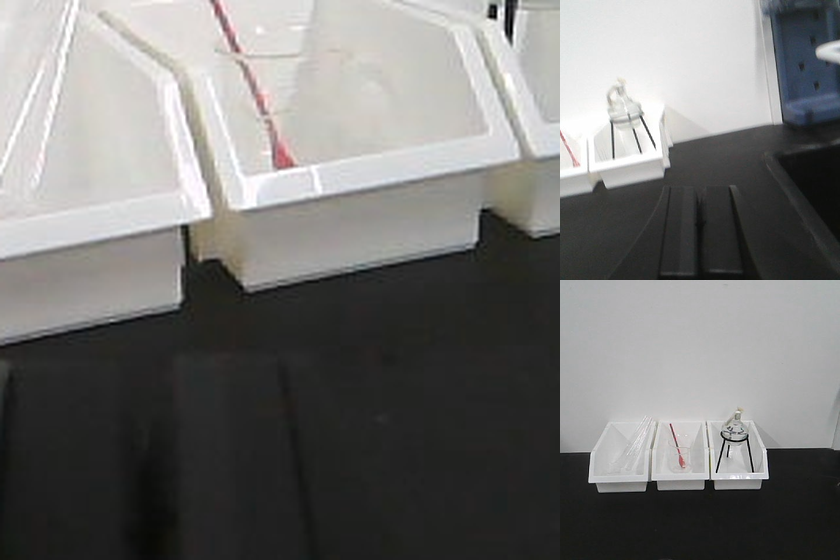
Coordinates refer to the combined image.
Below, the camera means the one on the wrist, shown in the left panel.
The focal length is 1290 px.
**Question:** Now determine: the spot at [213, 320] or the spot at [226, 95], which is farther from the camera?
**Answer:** spot at [226, 95]

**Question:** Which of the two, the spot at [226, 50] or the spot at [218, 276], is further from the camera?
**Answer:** spot at [226, 50]

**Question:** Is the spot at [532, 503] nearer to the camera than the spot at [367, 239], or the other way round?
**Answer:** spot at [532, 503]

